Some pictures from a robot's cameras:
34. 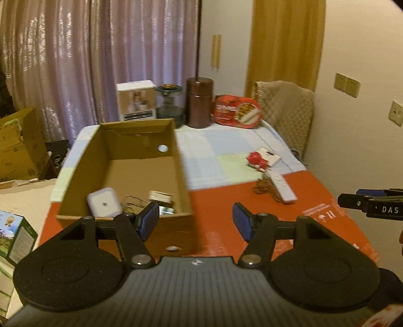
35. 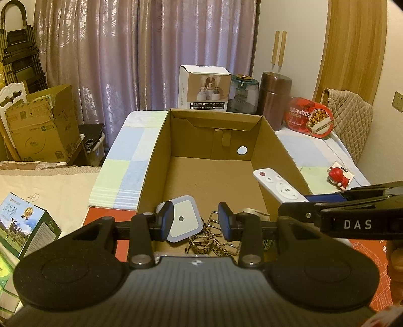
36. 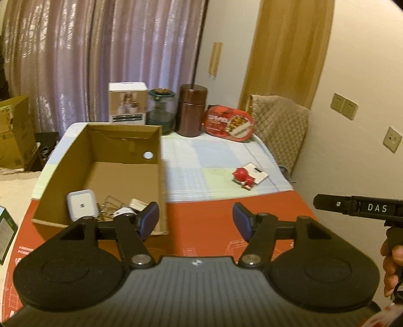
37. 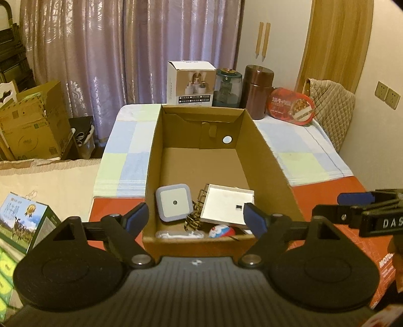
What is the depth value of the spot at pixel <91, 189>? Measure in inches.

27.4 inches

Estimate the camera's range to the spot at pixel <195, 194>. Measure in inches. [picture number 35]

14.8 inches

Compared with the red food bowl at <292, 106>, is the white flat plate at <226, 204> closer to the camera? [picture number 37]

yes

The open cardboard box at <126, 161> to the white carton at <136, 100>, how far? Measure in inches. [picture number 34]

8.7 inches

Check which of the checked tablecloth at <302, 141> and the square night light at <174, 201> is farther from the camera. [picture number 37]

the checked tablecloth

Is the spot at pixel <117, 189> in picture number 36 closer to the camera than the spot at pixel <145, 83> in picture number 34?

yes

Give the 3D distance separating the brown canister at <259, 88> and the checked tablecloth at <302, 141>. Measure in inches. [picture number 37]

9.8 inches

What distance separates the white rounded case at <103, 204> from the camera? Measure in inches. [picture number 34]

14.3 inches

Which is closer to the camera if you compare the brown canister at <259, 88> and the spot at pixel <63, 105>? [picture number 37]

the brown canister at <259, 88>

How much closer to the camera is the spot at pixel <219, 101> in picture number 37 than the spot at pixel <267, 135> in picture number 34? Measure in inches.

3.8 inches

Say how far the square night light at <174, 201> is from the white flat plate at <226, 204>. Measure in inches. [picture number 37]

3.8 inches

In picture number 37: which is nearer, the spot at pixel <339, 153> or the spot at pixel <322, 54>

the spot at pixel <322, 54>

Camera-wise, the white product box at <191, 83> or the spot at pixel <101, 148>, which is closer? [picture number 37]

the white product box at <191, 83>

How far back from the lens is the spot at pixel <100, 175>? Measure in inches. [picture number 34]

18.3 inches

